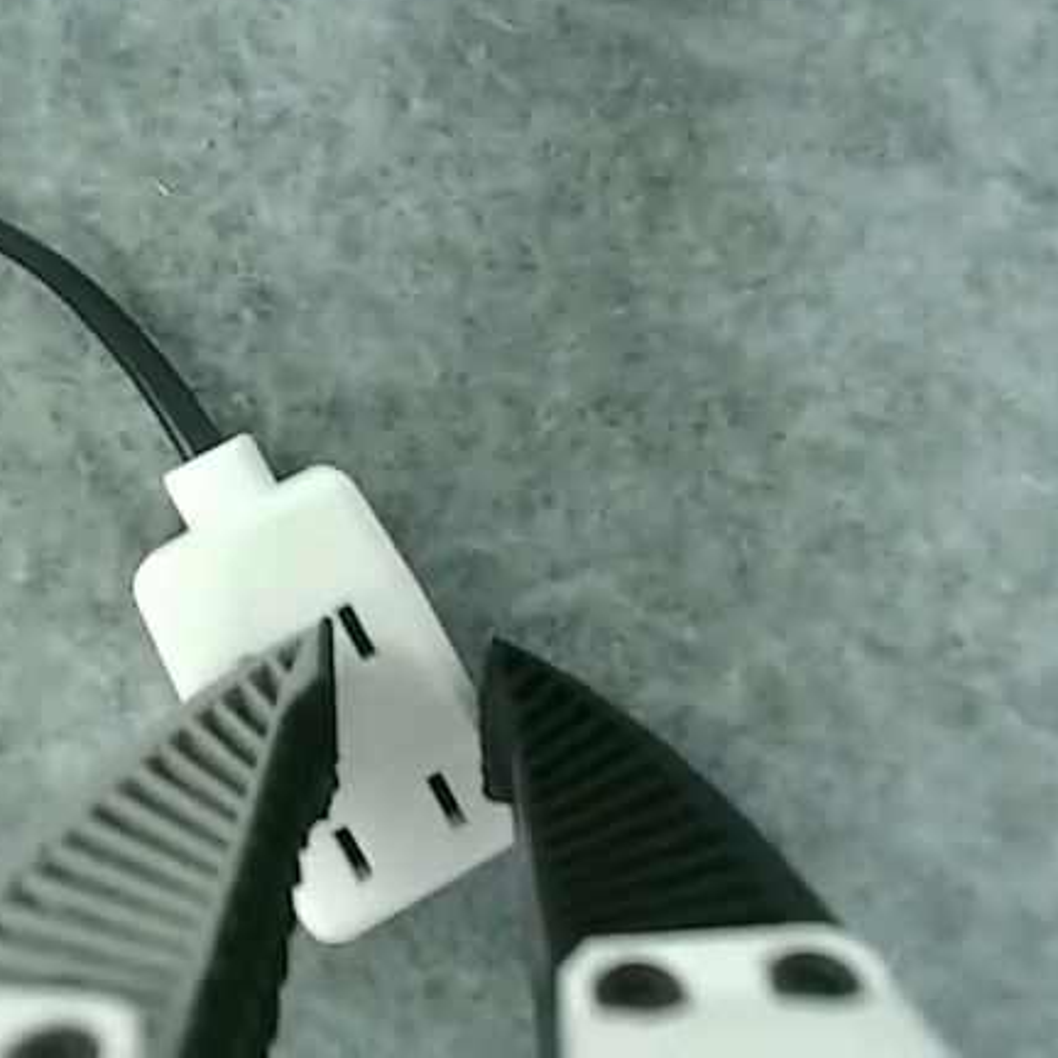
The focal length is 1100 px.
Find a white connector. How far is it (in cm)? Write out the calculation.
Location: (275, 557)
Edges: (200, 455), (433, 889)
Size in pixels = √((433 - 200)² + (889 - 455)²) = 493 px
True size ≈ 5.7 cm
Depth = focal length · true size / size in pixels = 1100 · 5.7 / 493 = 12.7 cm
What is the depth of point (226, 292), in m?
0.138
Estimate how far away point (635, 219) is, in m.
0.147
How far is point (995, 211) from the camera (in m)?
0.155
